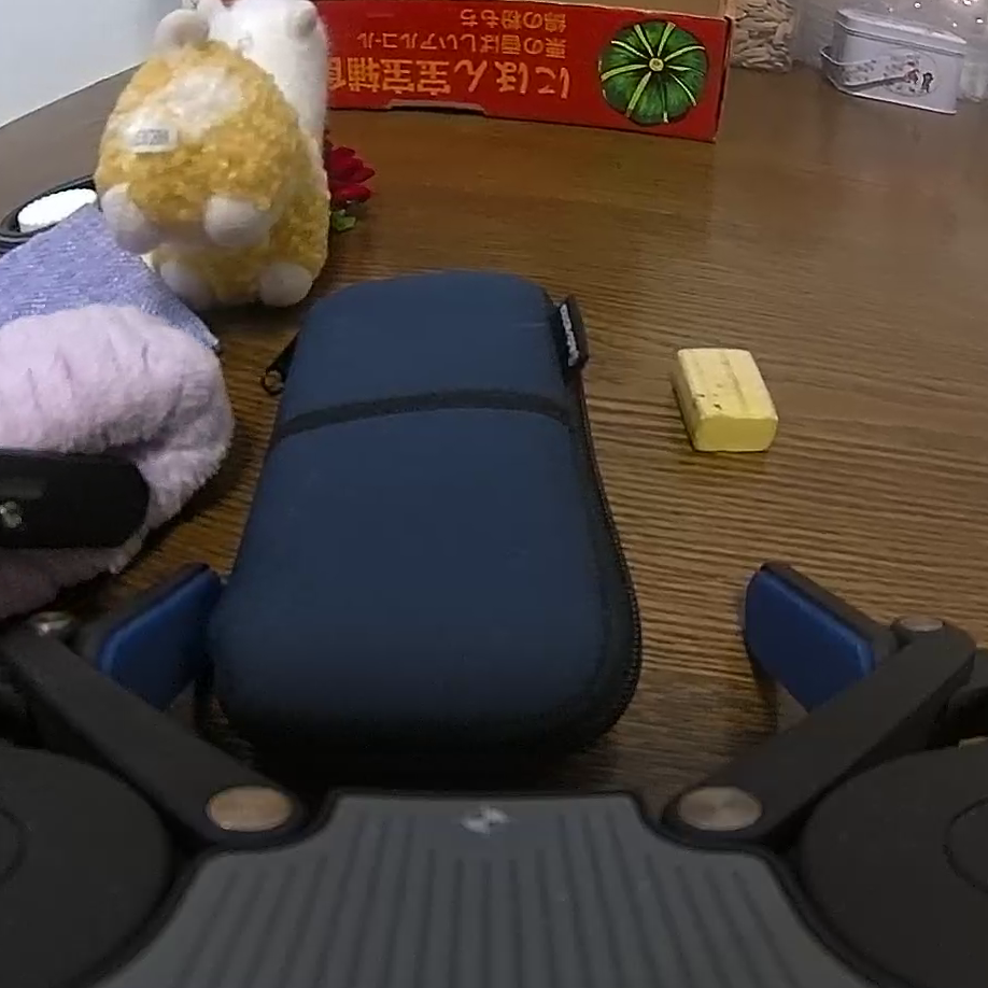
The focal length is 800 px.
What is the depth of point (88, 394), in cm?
14.5
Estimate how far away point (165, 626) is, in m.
0.109
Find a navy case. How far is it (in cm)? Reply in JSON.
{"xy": [433, 503], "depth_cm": 14.4}
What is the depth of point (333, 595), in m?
0.128
